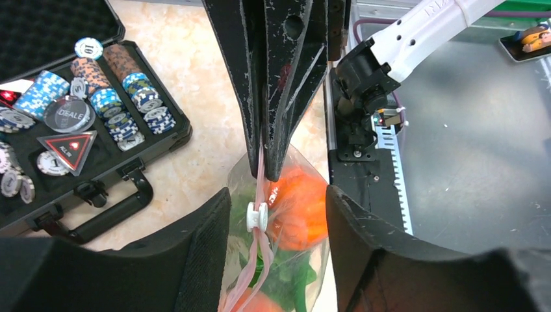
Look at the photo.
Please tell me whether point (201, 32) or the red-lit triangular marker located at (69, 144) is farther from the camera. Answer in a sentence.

Checking point (201, 32) against the red-lit triangular marker located at (69, 144), the farther from the camera turns out to be point (201, 32).

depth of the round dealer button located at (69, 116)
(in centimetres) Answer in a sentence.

In camera coordinates, the round dealer button located at (69, 116) has a depth of 40.3cm.

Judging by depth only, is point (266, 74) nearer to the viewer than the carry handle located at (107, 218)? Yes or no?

yes

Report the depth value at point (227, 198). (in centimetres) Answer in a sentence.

Measured from the camera, point (227, 198) is 12.9cm away.

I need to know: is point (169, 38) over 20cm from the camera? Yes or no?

yes

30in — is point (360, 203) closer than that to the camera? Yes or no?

yes

